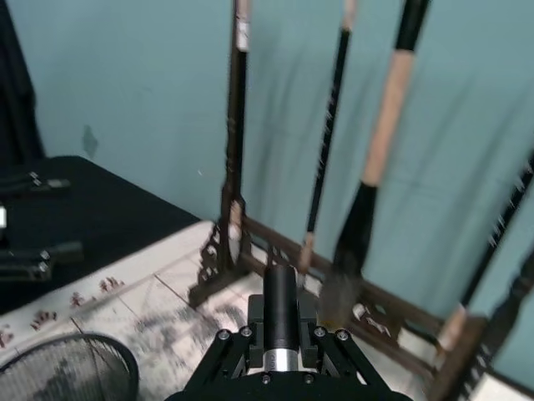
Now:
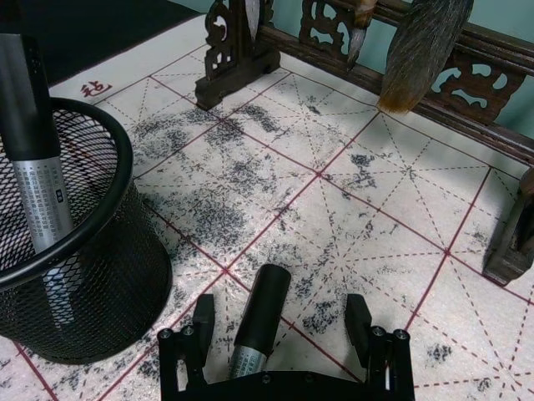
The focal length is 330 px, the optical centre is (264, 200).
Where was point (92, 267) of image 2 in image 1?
out of view
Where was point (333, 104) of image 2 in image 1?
hidden
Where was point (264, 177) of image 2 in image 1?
hidden
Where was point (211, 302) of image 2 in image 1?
out of view
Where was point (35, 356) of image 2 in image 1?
out of view
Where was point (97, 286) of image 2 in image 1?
out of view
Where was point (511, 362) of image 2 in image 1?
out of view
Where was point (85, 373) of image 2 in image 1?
out of view
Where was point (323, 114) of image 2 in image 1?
hidden
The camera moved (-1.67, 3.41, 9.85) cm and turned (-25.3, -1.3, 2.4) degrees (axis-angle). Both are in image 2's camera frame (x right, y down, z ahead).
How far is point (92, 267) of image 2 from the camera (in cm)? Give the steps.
Match in image 1: out of view, so can't triangulate
Depth by eye ≈ 11.8 cm
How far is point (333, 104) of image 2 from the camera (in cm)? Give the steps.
Match in image 1: hidden, so can't triangulate
Depth by eye ≈ 29.6 cm
